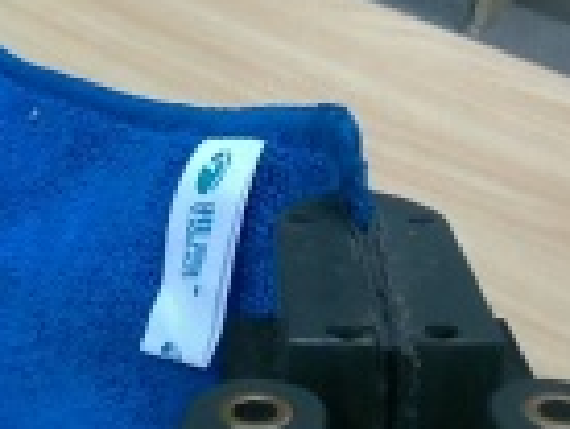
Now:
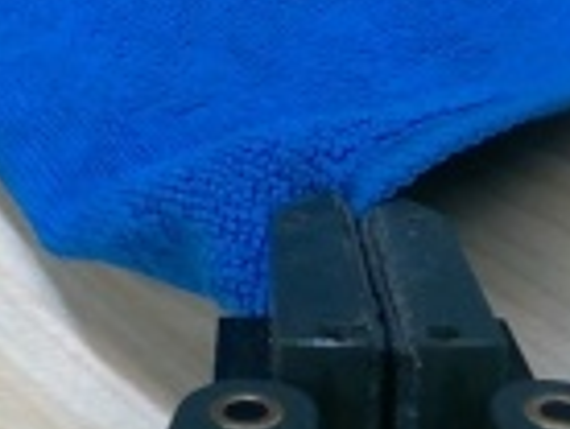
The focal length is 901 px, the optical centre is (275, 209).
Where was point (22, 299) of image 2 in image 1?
out of view
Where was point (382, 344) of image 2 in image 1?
on the gripper
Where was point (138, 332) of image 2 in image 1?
out of view
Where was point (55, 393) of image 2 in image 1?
out of view
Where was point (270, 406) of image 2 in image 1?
on the gripper
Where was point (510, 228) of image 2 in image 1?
out of view
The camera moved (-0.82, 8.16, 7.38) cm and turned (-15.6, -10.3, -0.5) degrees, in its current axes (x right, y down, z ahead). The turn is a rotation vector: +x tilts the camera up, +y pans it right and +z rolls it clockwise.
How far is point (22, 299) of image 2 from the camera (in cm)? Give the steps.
In image 1: out of view, so can't triangulate
Depth by eye ≈ 16.9 cm
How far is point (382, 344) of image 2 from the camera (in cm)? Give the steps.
In image 1: it moves with the camera, so can't triangulate
Depth by eye ≈ 7.8 cm
